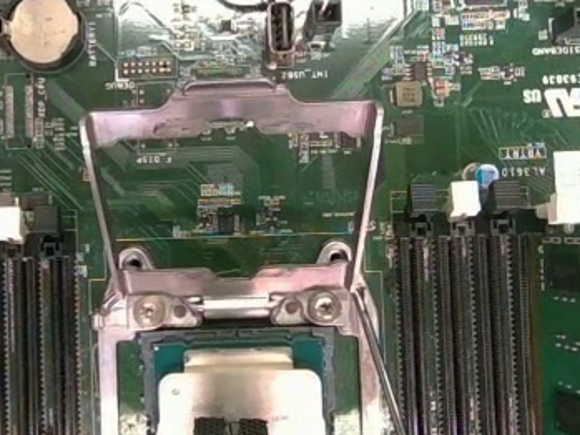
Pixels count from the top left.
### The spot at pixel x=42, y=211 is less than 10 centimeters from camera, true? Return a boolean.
false

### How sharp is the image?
Slightly soft and grainy.

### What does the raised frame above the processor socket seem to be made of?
It seems to be made of shiny silver metal.

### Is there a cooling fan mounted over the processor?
No, the processor is uncovered.

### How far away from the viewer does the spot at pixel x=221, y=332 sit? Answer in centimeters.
17.6

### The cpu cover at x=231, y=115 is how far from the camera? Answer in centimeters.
17.5

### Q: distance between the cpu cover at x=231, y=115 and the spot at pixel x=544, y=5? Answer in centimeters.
9.2

